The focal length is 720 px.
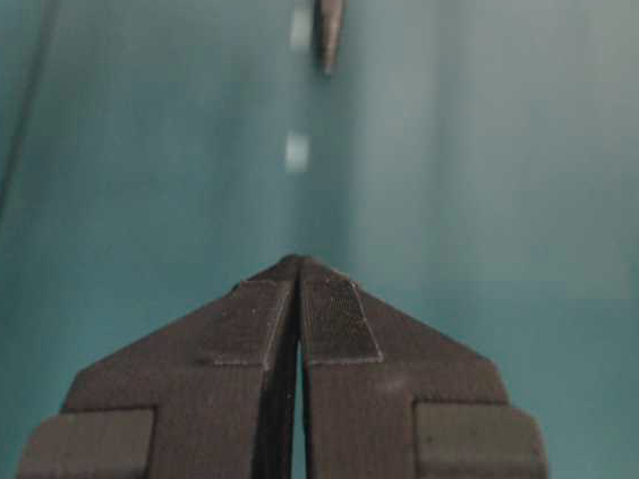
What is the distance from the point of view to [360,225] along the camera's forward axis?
1.174 feet

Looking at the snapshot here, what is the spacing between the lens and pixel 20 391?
1.023 ft

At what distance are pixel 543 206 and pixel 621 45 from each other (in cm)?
12.4

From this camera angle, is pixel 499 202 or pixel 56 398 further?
pixel 499 202

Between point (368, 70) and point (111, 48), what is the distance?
13.9 centimetres

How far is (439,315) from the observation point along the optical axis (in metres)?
0.346

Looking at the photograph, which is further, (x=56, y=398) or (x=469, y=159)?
(x=469, y=159)

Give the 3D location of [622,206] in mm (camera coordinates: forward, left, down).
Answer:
(380, -160, -17)

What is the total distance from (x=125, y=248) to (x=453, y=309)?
15.9 cm

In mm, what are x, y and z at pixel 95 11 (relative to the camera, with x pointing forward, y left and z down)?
(394, 123, -125)

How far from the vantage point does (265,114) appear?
0.378 meters

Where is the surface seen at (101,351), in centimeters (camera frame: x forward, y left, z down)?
(32.2, 9.7, 5.0)

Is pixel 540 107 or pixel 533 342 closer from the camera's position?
pixel 533 342

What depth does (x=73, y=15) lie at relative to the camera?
390mm

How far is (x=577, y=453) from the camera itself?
328 millimetres

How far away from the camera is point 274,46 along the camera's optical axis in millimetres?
399

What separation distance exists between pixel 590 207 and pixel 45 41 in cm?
30.1

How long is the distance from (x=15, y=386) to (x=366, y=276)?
0.543ft

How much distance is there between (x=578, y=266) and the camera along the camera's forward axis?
36.4 cm

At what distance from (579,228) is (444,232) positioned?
0.237 feet

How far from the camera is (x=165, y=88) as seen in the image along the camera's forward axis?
379mm
